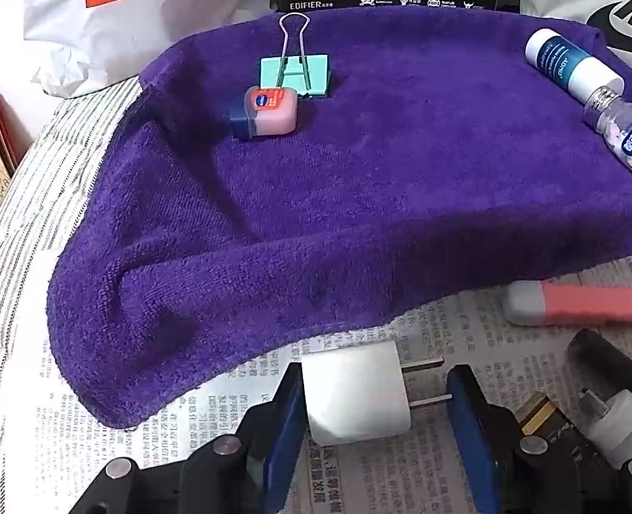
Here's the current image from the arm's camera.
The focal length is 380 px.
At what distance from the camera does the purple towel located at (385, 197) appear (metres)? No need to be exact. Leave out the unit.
0.16
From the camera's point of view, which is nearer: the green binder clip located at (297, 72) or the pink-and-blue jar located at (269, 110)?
pink-and-blue jar
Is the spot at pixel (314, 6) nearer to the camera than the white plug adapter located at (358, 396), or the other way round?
white plug adapter located at (358, 396)
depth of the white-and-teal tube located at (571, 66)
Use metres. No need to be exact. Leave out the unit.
0.19
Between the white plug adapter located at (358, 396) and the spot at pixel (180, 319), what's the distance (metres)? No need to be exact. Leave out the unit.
0.06
